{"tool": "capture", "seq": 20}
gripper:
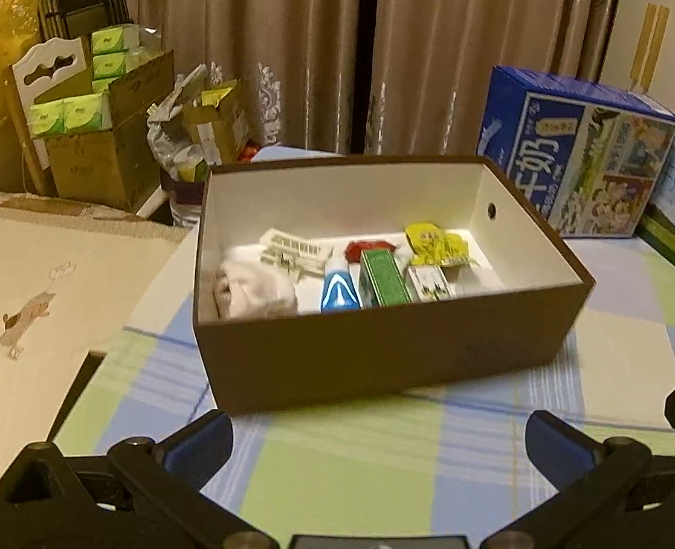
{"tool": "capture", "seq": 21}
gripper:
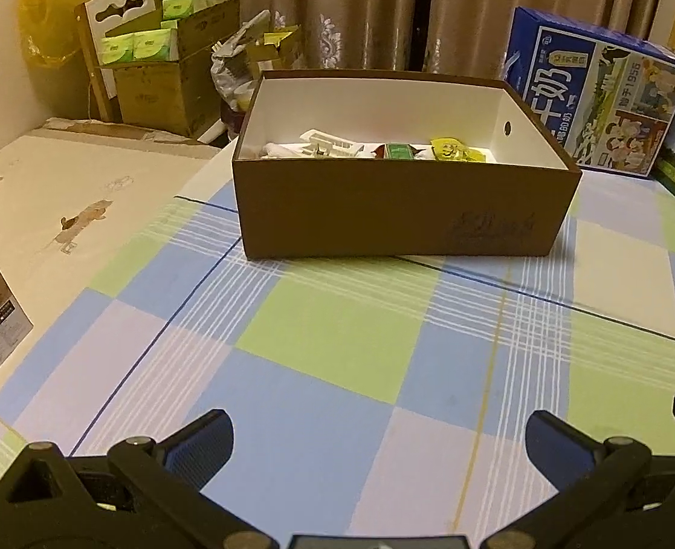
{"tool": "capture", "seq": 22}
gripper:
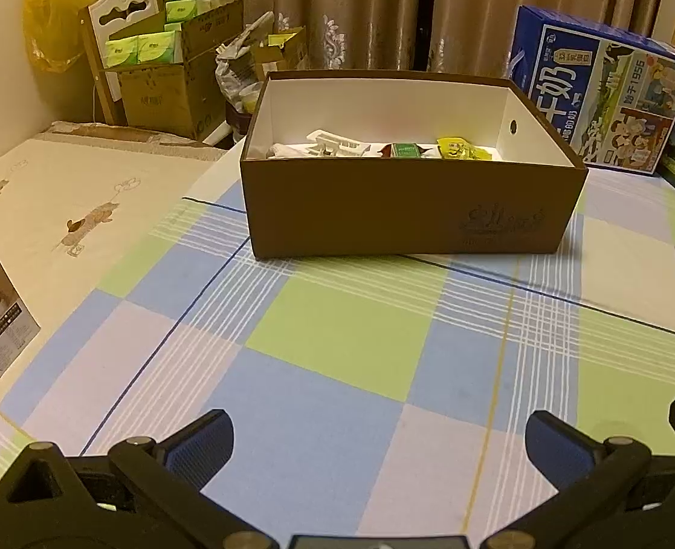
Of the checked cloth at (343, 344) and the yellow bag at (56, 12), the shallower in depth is the checked cloth.
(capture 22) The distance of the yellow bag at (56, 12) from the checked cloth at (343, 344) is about 151.4 centimetres.
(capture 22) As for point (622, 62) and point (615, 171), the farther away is point (615, 171).
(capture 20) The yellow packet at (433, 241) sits 54.8 centimetres from the camera.
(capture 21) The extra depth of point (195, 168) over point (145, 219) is 14.9 centimetres.
